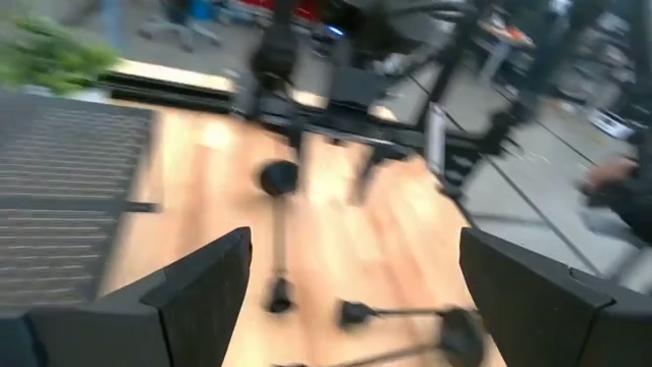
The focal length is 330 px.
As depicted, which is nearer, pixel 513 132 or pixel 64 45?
pixel 64 45

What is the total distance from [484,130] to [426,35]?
62.5 centimetres

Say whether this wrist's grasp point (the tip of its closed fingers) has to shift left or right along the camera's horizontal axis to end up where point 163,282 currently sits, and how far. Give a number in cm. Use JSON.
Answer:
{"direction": "left", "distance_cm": 4.4}

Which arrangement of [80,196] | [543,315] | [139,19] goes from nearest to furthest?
[543,315] < [80,196] < [139,19]

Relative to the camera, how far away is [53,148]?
27.0 centimetres

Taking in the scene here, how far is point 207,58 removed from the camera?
9.526ft

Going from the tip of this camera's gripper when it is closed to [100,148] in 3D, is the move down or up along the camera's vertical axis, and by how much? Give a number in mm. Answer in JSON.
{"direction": "up", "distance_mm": 52}

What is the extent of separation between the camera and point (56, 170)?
0.829 ft

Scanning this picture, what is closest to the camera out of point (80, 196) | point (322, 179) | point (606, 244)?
point (80, 196)

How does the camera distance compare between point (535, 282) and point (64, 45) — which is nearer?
point (535, 282)

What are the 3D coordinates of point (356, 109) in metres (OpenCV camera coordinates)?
(0.029, -0.082, 0.353)

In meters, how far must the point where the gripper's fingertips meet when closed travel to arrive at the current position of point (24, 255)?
0.212

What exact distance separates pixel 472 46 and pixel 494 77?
12.993 feet

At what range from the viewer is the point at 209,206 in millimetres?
456

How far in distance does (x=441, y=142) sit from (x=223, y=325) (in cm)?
72.9

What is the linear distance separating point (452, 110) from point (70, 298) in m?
3.570

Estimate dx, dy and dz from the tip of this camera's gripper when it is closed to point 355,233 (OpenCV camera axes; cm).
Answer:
(3.0, 5.2, 38.6)

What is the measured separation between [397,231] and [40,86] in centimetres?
52.5

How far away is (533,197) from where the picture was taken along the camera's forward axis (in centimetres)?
247.7

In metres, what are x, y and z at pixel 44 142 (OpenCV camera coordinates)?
(-0.237, -0.037, 0.272)

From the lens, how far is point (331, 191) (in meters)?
0.562

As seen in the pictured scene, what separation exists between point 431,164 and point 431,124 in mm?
93

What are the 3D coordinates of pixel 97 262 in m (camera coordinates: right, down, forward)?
(-0.146, 0.048, 0.206)

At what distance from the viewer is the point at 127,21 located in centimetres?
303.6

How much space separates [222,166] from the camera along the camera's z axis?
53.2cm

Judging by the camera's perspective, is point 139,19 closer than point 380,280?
No

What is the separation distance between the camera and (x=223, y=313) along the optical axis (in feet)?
0.273
